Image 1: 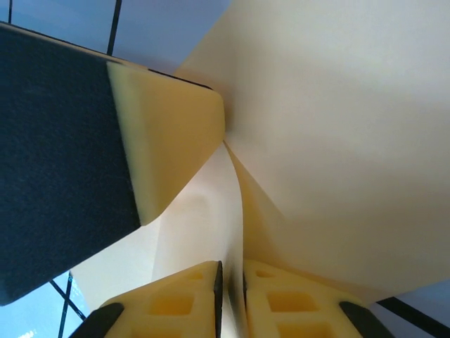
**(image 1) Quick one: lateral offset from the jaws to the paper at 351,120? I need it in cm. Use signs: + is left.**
-3

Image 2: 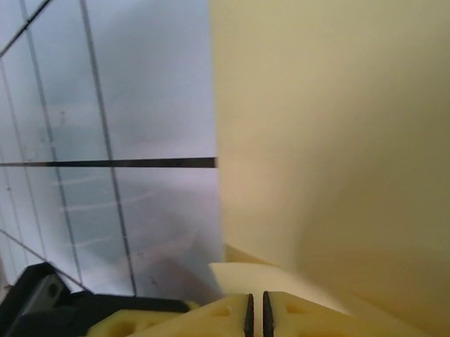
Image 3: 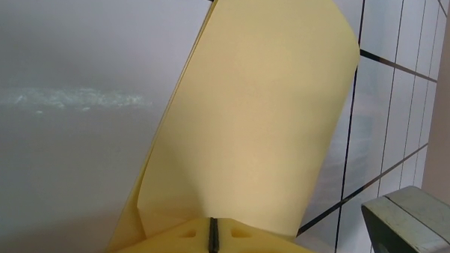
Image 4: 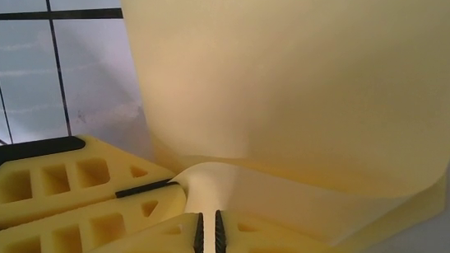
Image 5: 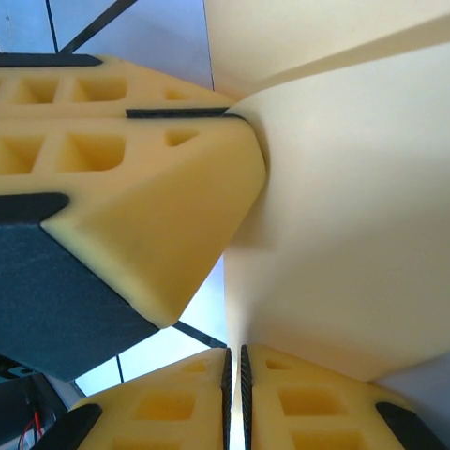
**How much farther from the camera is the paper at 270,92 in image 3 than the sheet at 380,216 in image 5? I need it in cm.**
5

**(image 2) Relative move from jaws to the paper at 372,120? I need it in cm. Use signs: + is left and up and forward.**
-3, 5, 1

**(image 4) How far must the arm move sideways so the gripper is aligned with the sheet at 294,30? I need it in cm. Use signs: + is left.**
-2

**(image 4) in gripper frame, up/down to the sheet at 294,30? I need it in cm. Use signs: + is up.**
5

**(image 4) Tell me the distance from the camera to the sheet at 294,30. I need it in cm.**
8

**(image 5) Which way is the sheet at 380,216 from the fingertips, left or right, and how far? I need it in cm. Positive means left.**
-2

